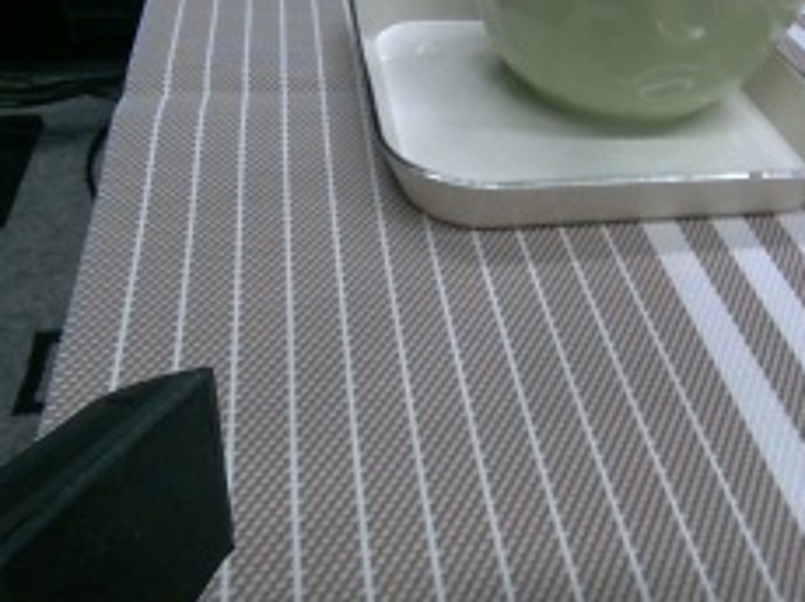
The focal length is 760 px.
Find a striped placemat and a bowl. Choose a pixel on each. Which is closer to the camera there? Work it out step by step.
Striped placemat: at (512, 484), depth ≈ 16.0 cm
Bowl: at (642, 36), depth ≈ 22.0 cm
Comparison: 16.0 < 22.0
Closer to the camera: striped placemat
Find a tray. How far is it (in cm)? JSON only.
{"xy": [600, 155], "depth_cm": 24.6}
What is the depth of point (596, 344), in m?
0.190
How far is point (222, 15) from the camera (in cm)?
29.6
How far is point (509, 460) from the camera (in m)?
0.164
